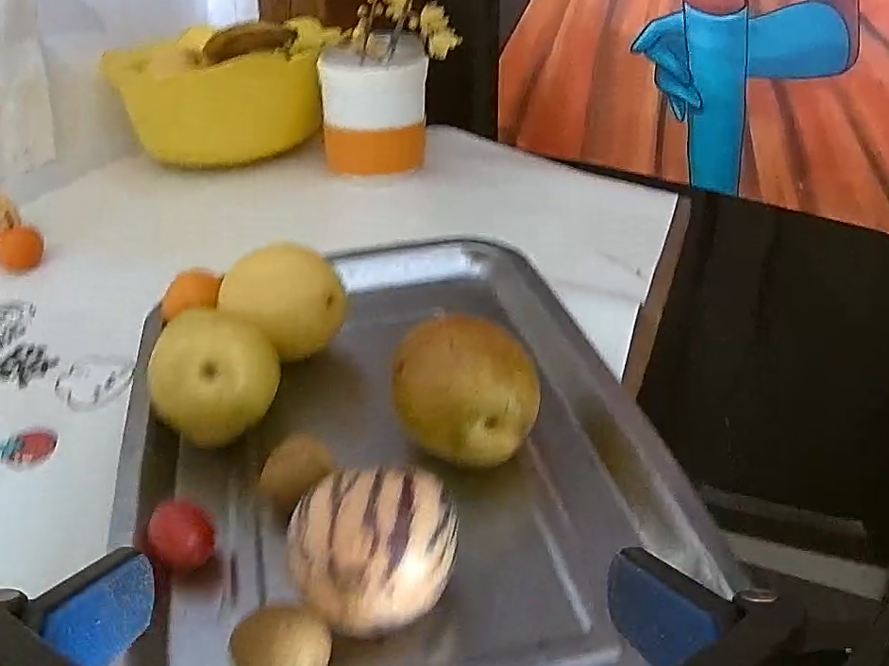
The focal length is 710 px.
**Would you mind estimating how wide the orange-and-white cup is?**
That'd be about 7.6 centimeters.

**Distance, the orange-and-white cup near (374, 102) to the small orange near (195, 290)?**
Estimated: 22.8 centimeters.

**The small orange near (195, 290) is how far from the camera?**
I'd say 34.5 centimeters.

